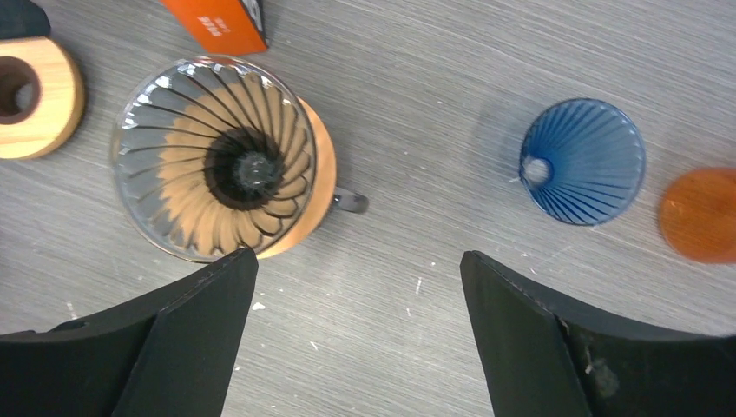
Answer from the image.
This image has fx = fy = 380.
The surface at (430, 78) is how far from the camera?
356 mm.
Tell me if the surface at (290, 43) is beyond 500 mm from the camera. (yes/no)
No.
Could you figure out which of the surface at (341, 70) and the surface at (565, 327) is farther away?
The surface at (341, 70).
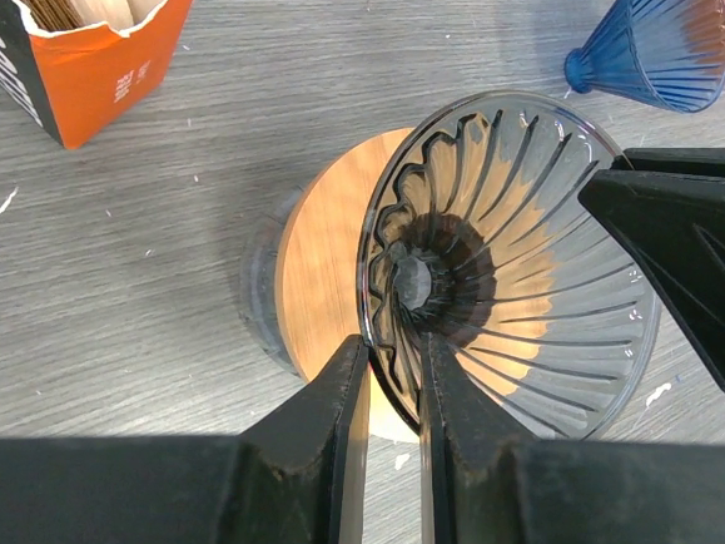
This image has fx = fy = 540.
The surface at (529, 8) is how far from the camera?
353 mm.
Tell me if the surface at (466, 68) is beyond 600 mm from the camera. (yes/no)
No.
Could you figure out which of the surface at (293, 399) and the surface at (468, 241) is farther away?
The surface at (468, 241).
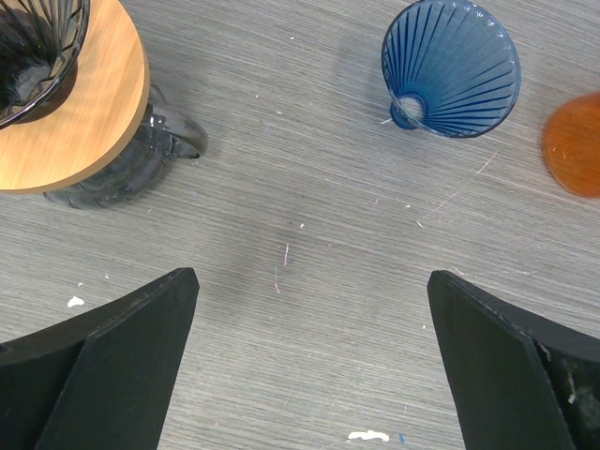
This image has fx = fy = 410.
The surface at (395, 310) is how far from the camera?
313 mm.
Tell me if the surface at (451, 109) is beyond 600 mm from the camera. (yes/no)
No.
